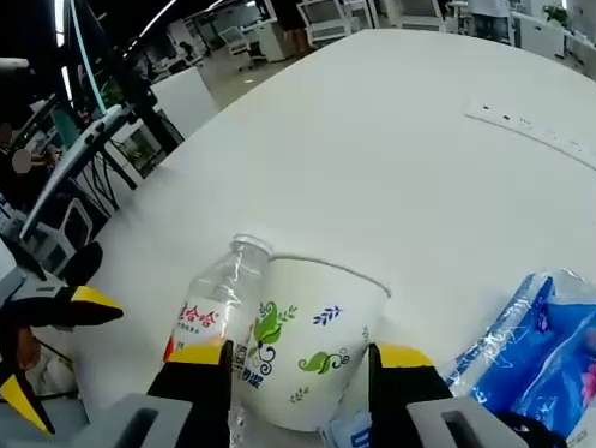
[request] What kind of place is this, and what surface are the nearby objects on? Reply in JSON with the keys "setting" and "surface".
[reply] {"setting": "office", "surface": "white table"}
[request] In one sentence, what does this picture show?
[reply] It shows a gripper reaching for a patterned cup beside a clear plastic bottle on a white table in an office.
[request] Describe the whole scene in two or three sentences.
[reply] A gripper with black and yellow fingers is positioned around a white paper cup with a leafy green and blue pattern, next to a clear bottle with a red and white label. A blue plastic package lies to the right on the same white surface. Behind it is an office with desks, chairs and people.
[request] Say the depth of point column 113, row 377. [mm]
[reply] About 173mm.
[request] Is the table at pixel column 477, row 72 nearer the camera than the cup at pixel column 309, row 342, or is it the reverse?
[reply] The cup.
[request] I want to know how far point column 250, row 419 is from the camera. [mm]
[reply] About 129mm.
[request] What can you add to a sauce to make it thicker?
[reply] Cornstarch or flour
